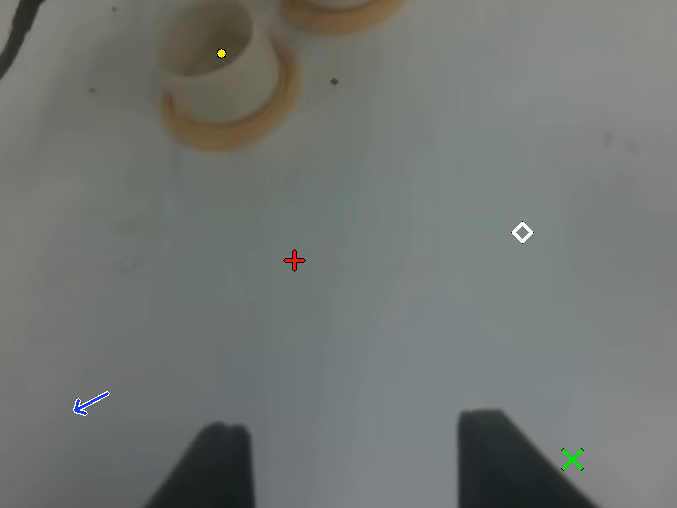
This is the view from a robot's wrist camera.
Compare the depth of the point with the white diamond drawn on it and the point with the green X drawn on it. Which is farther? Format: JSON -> {"answer": "point with the white diamond drawn on it"}
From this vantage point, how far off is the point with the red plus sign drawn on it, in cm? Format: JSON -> {"answer_cm": 41.3}
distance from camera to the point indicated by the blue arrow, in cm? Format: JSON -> {"answer_cm": 40.3}
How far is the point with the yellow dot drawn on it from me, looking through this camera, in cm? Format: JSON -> {"answer_cm": 45.6}
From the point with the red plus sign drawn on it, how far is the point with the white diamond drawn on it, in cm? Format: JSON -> {"answer_cm": 10.2}
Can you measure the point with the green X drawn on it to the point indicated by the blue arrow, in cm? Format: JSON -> {"answer_cm": 21.4}
